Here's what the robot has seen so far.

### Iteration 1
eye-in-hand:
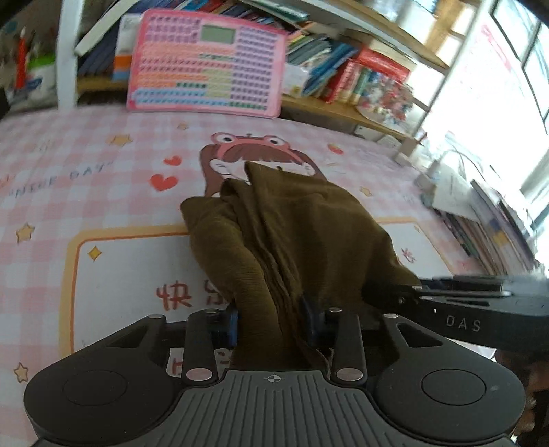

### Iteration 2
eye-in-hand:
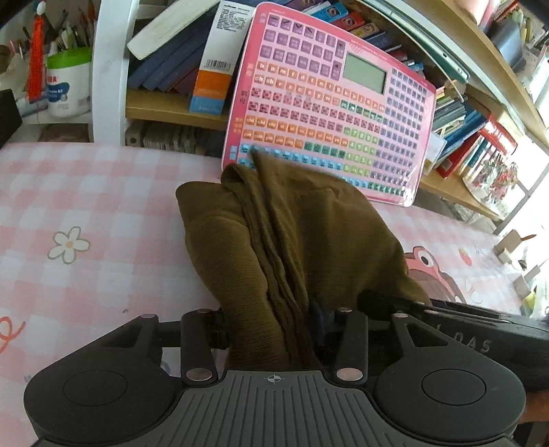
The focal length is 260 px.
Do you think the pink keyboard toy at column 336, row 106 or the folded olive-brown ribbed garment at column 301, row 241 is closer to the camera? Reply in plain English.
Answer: Comparing how far the pink keyboard toy at column 336, row 106 and the folded olive-brown ribbed garment at column 301, row 241 are from the camera, the nearer is the folded olive-brown ribbed garment.
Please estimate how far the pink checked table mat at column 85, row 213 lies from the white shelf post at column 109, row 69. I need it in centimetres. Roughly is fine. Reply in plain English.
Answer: The actual distance between the pink checked table mat at column 85, row 213 and the white shelf post at column 109, row 69 is close to 16 centimeters.
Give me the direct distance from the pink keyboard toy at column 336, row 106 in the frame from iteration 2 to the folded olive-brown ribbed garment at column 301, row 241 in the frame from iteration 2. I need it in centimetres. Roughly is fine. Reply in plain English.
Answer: The direct distance between the pink keyboard toy at column 336, row 106 in the frame from iteration 2 and the folded olive-brown ribbed garment at column 301, row 241 in the frame from iteration 2 works out to 20 centimeters.
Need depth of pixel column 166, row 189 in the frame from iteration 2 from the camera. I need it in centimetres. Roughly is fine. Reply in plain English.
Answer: The estimated depth of pixel column 166, row 189 in the frame from iteration 2 from the camera is 23 centimeters.
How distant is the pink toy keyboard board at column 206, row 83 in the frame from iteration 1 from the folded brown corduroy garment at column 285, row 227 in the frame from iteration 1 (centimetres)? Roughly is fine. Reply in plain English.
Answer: The distance separating the folded brown corduroy garment at column 285, row 227 in the frame from iteration 1 and the pink toy keyboard board at column 206, row 83 in the frame from iteration 1 is roughly 41 centimeters.
